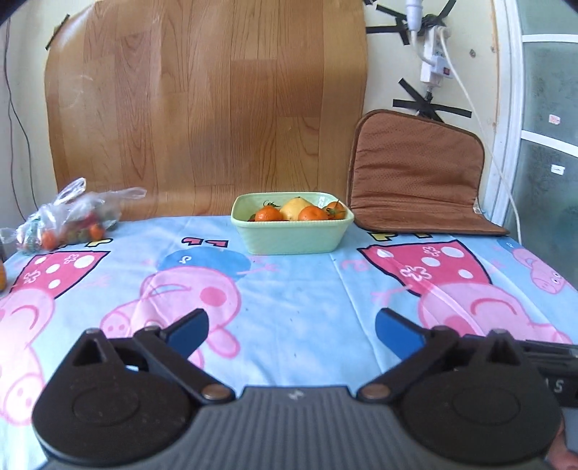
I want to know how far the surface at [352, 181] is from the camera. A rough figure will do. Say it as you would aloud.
five hundred sixty-two millimetres
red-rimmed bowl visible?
no
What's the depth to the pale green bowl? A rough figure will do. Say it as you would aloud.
three hundred fifty-three millimetres
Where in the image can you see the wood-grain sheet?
[205, 109]
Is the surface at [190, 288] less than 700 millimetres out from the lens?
yes
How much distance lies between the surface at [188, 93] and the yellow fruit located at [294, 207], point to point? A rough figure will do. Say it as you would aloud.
three hundred twenty-eight millimetres
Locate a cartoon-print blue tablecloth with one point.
[307, 307]
